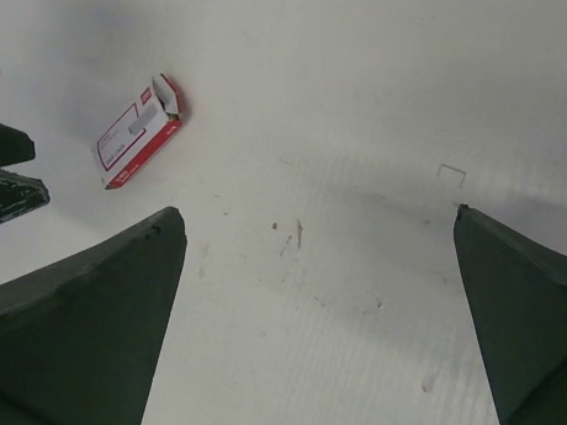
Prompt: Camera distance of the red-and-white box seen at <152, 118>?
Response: approximately 30 cm

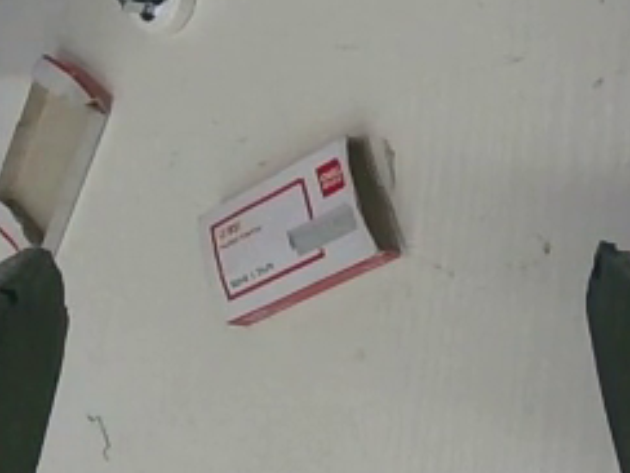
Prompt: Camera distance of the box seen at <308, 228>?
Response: approximately 31 cm

